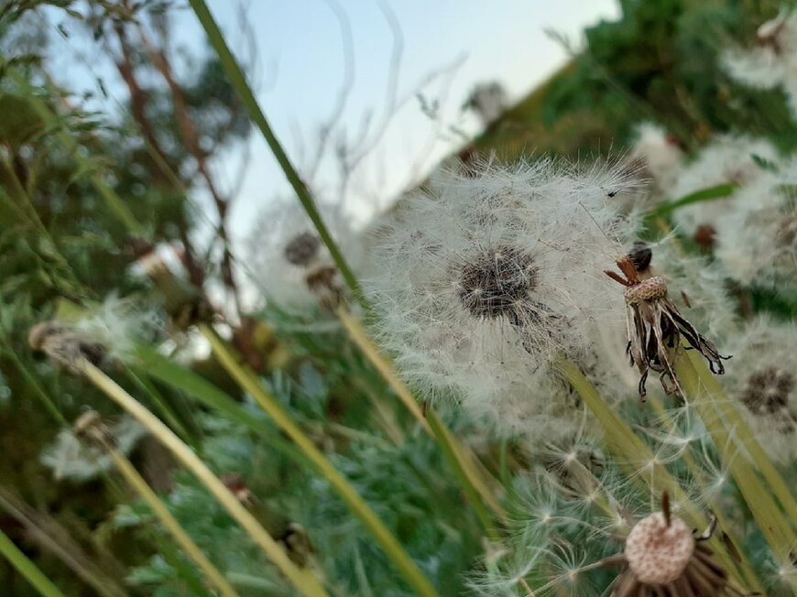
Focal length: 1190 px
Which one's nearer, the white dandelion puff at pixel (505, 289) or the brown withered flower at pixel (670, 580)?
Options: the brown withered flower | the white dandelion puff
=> the brown withered flower
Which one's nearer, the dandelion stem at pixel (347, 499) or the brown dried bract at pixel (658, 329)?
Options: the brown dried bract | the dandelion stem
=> the brown dried bract
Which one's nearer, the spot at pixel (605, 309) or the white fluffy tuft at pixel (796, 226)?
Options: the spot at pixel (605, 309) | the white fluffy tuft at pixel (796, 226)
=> the spot at pixel (605, 309)
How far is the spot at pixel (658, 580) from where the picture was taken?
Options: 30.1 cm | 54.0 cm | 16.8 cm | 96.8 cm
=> 16.8 cm
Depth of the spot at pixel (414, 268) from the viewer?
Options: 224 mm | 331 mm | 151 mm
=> 224 mm
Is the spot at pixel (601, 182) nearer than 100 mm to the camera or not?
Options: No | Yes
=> No
